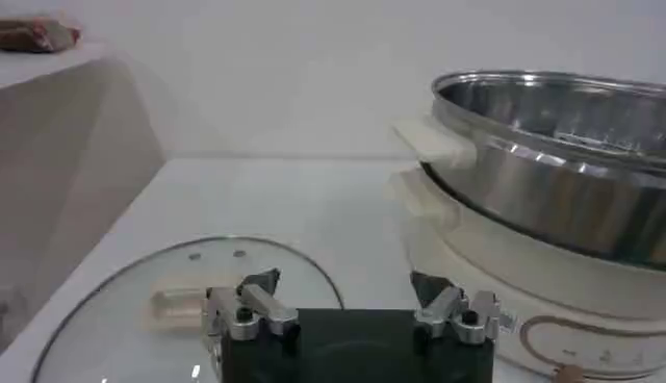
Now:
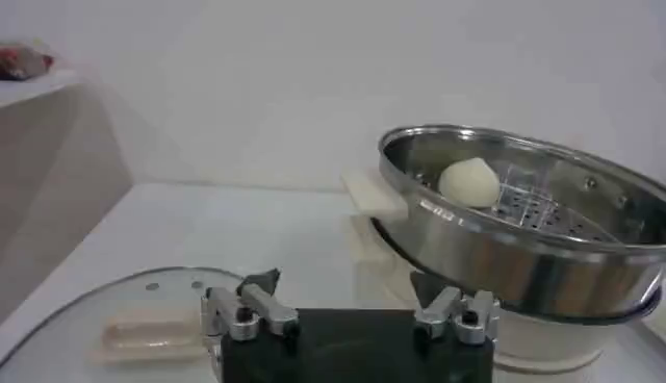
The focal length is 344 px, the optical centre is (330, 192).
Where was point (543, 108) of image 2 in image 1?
[604, 53]
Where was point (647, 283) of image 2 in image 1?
out of view
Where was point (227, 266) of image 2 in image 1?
[269, 234]
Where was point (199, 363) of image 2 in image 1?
hidden
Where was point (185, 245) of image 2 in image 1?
[223, 215]
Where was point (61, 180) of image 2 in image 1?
[97, 160]
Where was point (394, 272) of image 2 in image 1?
[458, 225]
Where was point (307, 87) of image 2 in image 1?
[339, 46]
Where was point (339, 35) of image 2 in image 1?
out of view
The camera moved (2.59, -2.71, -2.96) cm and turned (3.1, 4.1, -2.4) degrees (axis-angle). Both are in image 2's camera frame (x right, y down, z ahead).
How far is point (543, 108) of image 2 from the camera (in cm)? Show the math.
Match in image 1: (604, 53)
Lens distortion: small
Without the rotation = (604, 53) rotated by (-3.1, -4.1, 2.4) degrees = (566, 91)
Shift in x = 566 − 543 = 23 px
Pixels from centre = 566 − 330 = 236 px
Depth = (focal length × move right − pixels from centre × move ahead) / shift = (344 × 2.59 − 236 × (-2.96)) / 23 = (890.96 − (-698.56)) / 23 = 1589.52 / 23 = 69.1 cm
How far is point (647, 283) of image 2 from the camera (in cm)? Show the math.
Match in image 1: out of view, so can't triangulate
Depth ≈ 26.5 cm
